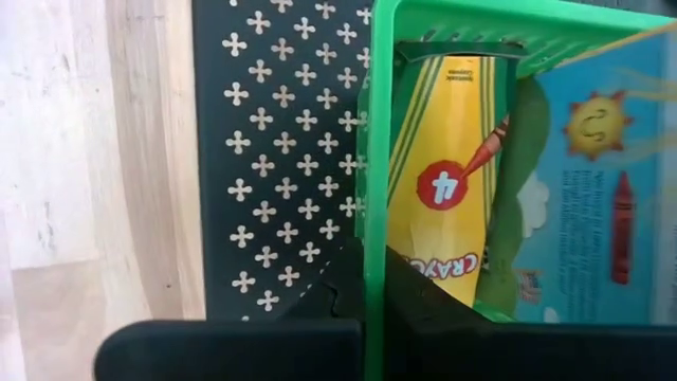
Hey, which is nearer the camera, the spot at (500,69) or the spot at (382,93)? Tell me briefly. The spot at (382,93).
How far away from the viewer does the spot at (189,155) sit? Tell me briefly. Somewhere near 9.1 inches.
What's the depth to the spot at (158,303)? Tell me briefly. Its depth is about 9.2 inches.
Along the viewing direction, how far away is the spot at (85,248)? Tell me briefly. It's roughly 8.5 inches from the lens.
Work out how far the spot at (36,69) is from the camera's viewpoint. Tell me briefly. Approximately 7.9 inches.
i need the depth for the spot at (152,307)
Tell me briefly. About 9.2 inches from the camera.
